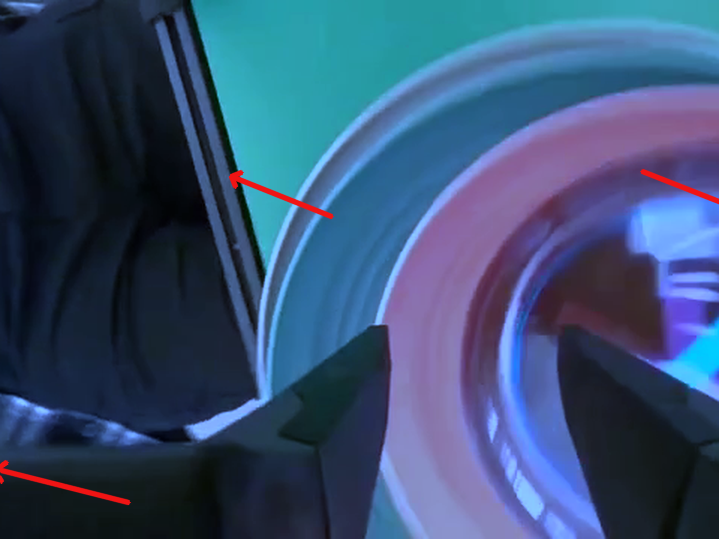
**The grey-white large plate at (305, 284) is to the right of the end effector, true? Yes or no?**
no

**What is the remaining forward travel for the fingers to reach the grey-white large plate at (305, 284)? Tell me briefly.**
9.0 cm more.

